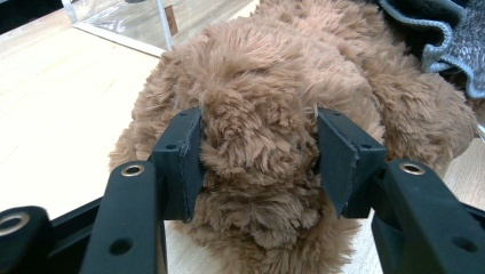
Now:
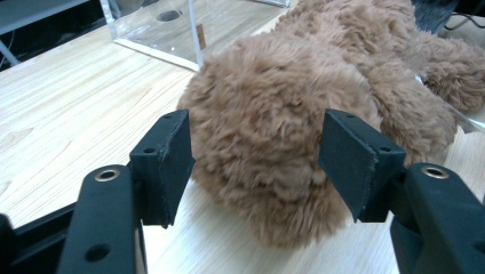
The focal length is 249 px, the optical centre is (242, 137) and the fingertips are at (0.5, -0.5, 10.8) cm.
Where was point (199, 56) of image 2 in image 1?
[170, 43]
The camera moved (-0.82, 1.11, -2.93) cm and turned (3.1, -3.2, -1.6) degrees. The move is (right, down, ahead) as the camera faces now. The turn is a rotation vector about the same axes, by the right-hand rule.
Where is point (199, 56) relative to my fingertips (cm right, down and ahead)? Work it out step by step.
Match in image 1: (170, 43)
Lens distortion: small
Without the rotation = (170, 43) rotated by (-3.1, 3.2, 1.6) degrees = (188, 58)
Disparity in x = 188 - 199 = -11 px
Pixels from centre = 188 - 242 = -54 px
Depth = (focal length * move right - pixels from centre * move ahead) / disparity = (249 * (-0.82) - (-54) * (-2.93)) / (-11) = (-204.18 - 158.22) / (-11) = -362.4 / (-11) = 32.9 cm
Right of the camera = (x - centre x) * depth / focal length = (199 - 242) * 32.9 / 249 = -5.7 cm
Down from the camera = (y - centre y) * depth / focal length = (56 - 137) * 32.9 / 249 = -10.7 cm
From the fingertips = (right, down, depth) - fingertips = (-5.7, -10.7, 32.9) - (0.5, -0.5, 10.8) = (-6.2, -10.2, 22.1) cm
If I closed now, would that point be between the fingertips? no
